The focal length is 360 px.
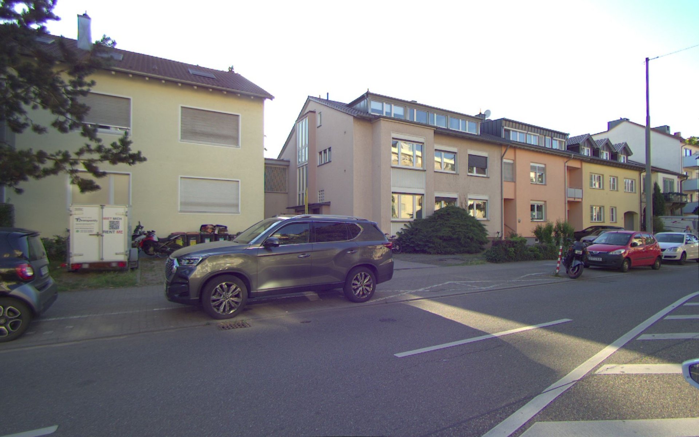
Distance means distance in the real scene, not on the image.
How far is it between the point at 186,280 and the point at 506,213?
2770 cm

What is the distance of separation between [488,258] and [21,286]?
612 inches

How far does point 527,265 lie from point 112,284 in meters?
14.1

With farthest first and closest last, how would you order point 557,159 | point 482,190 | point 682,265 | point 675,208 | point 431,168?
point 675,208 → point 557,159 → point 482,190 → point 431,168 → point 682,265

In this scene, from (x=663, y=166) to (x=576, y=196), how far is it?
2295 cm

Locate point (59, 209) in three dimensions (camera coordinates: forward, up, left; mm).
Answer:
(14204, 436, 11616)

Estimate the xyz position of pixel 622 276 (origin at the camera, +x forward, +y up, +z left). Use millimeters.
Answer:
(11521, -1723, -8677)

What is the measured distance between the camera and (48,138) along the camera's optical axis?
554 inches

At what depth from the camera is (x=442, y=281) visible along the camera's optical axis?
10560 mm

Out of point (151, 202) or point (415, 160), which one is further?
point (415, 160)

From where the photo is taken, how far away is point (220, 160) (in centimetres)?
1730

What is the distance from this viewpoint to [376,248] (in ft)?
26.0

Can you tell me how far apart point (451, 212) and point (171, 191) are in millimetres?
15202

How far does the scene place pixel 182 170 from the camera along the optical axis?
16.5 m

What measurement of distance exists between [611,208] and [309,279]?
1577 inches

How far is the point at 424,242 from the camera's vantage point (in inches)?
808

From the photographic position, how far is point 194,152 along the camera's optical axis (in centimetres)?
1671

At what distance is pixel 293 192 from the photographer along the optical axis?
2761 cm

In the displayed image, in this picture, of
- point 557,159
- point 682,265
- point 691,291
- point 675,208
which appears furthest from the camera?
point 675,208

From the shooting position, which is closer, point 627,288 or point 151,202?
point 627,288

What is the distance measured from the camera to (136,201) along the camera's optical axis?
51.0 ft

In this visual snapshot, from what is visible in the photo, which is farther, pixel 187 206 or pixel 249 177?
pixel 249 177

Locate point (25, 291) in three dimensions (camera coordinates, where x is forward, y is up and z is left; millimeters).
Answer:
(5099, -964, 4643)
